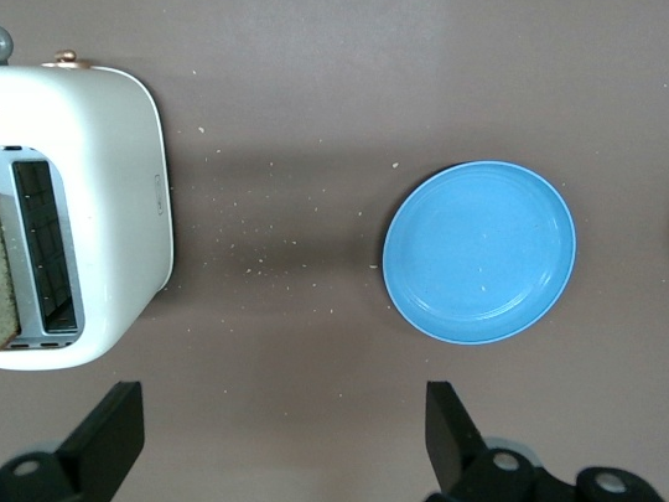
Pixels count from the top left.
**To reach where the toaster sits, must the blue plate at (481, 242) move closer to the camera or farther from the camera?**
closer

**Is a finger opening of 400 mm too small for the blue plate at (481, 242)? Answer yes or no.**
No

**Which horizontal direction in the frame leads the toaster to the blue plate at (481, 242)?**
right

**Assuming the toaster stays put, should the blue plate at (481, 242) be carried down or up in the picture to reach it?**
up

